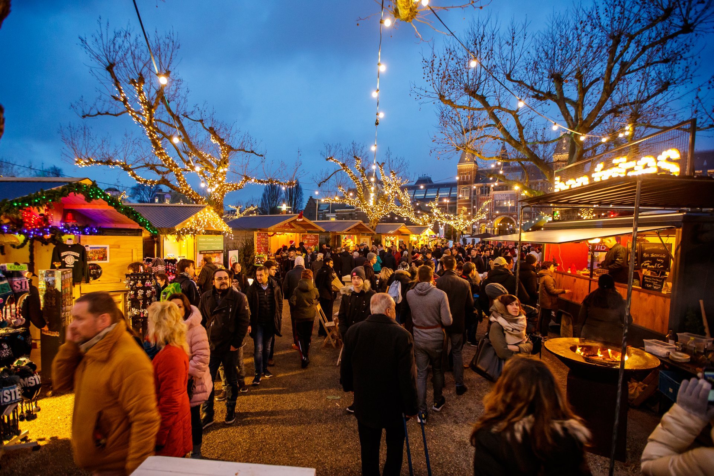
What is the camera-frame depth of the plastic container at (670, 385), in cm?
320.3
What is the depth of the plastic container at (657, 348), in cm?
394.1
